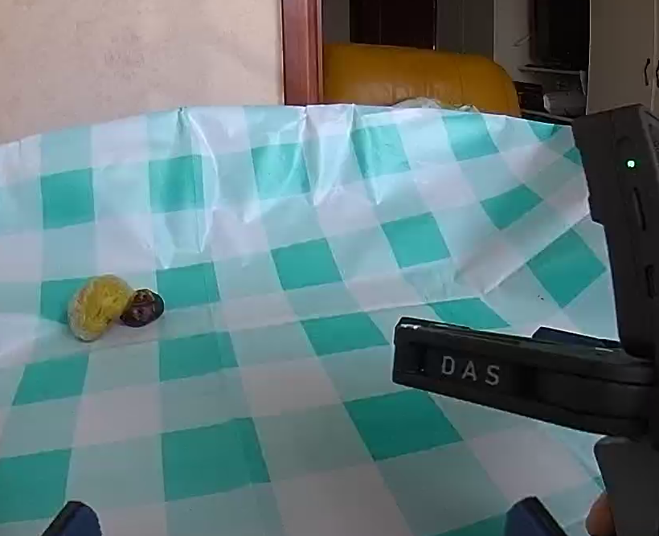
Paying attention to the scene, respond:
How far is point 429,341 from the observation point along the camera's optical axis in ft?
0.54

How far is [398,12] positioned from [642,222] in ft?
15.54

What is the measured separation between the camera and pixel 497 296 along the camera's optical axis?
0.45 metres

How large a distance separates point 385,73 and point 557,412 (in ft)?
4.85

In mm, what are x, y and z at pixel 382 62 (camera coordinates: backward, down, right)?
(-1465, -654, 170)

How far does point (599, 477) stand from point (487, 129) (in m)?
0.43

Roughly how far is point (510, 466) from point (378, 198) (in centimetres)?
33.9

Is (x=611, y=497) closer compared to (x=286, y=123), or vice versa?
(x=611, y=497)

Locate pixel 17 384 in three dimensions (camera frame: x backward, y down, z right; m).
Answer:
(-0.320, 0.079, -0.241)

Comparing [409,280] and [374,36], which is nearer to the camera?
[409,280]

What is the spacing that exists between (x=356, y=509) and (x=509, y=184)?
0.42 meters

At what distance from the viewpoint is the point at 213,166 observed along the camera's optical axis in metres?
0.50

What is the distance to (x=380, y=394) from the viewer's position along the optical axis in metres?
0.32

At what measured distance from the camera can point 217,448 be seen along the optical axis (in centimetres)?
26.4

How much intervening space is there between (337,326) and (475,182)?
0.845ft

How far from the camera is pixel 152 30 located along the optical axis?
2.505 ft

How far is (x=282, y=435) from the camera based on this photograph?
0.28 meters

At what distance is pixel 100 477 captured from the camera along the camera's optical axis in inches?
9.31

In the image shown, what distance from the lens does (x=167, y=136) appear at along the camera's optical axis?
48.2 centimetres

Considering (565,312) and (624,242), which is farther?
(565,312)

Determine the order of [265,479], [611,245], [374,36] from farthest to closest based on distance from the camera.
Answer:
[374,36] > [265,479] > [611,245]

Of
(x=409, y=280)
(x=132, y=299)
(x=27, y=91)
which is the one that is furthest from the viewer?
(x=27, y=91)

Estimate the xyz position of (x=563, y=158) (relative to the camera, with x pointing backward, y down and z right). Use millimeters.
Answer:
(-497, -130, 256)
